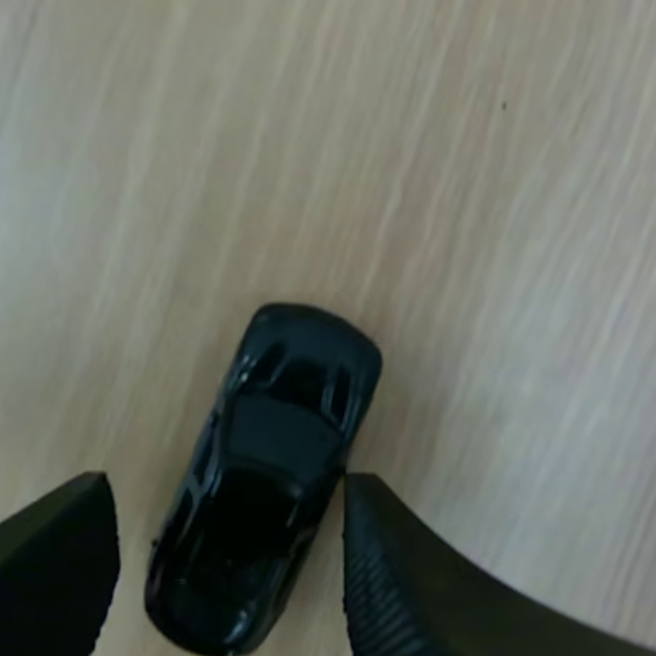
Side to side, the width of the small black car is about 28 mm.
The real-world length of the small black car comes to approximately 73 mm.
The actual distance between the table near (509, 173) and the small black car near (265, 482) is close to 79 mm.
